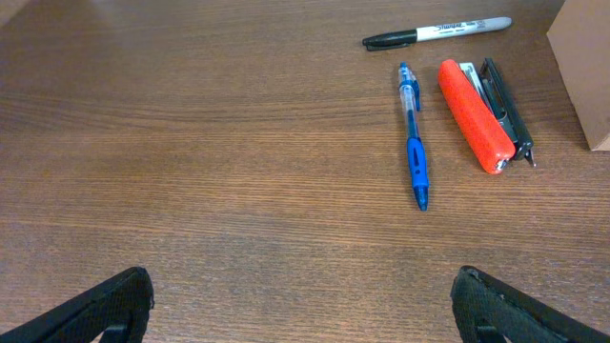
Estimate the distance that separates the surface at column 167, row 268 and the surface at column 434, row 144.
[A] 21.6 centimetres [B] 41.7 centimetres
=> A
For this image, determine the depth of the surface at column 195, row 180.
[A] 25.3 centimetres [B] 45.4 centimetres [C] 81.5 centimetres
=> A
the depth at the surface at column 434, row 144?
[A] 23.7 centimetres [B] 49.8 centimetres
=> A
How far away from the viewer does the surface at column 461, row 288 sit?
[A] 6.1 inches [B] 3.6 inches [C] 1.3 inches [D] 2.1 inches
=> B
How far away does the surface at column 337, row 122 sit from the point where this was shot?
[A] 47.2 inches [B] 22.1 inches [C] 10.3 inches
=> C
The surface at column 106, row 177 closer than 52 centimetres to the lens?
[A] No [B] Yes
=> B
